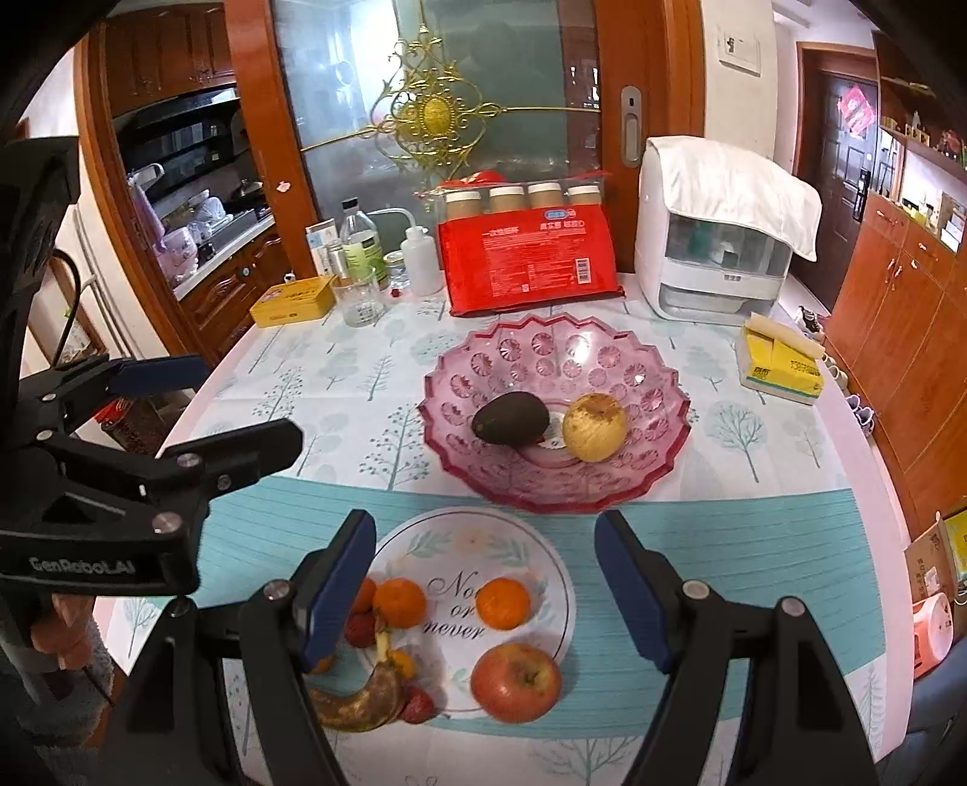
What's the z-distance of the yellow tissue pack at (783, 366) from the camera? 384 mm
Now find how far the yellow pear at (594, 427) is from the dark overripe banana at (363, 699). 313 mm
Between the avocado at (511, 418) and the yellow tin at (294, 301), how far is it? 535 mm
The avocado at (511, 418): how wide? 76 mm
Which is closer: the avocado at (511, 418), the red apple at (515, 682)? the red apple
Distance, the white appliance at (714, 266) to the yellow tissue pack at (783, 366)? 181 mm
